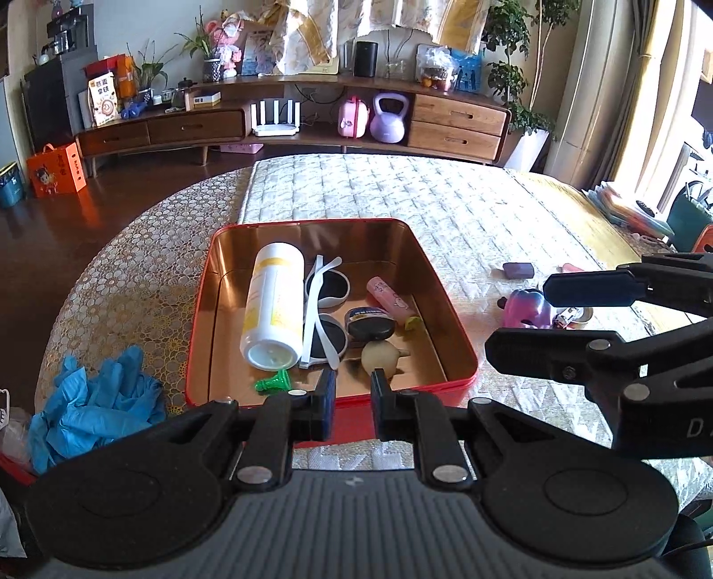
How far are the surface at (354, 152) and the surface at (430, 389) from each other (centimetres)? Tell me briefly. The distance separating the surface at (354, 152) and the surface at (430, 389) is roughly 180.9 centimetres.
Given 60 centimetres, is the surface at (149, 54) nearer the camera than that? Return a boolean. false
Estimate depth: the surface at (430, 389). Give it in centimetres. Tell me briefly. The distance between the lens and the surface at (430, 389) is 18.5 centimetres.
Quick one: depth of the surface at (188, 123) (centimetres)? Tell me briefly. The surface at (188, 123) lies at roughly 141.6 centimetres from the camera.
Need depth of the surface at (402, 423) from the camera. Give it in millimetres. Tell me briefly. The depth of the surface at (402, 423) is 91 millimetres.
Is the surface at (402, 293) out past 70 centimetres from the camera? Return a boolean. false
